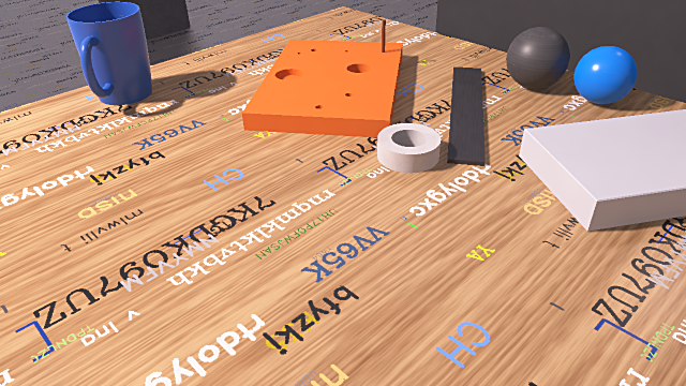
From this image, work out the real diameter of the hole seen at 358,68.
~2.8 cm.
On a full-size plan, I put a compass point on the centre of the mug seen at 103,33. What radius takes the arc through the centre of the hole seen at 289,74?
~19.0 cm.
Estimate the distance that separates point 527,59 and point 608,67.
~7.8 cm.
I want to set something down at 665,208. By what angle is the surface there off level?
~90°.
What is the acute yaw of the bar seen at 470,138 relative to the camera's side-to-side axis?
~79°.
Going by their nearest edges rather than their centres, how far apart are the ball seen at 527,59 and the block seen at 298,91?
~12.0 cm.
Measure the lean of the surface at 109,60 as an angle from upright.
~4°.
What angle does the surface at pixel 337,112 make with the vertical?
~89°.
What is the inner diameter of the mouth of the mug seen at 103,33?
~7.0 cm.
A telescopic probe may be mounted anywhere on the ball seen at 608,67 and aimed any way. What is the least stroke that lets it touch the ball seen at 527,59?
~0.9 cm.
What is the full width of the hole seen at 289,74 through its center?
~3.2 cm.
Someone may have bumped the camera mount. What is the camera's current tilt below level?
~35°.
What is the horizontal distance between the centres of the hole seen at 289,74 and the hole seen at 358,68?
~8.0 cm.
